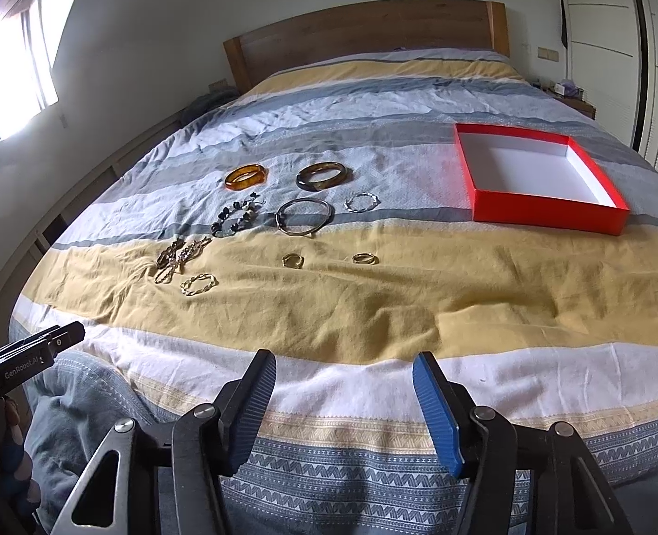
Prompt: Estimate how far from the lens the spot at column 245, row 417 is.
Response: Around 7 centimetres.

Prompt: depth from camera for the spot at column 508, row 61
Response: Around 103 centimetres.

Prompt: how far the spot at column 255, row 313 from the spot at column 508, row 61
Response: Around 176 centimetres.

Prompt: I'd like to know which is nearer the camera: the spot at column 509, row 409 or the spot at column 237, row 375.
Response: The spot at column 509, row 409.

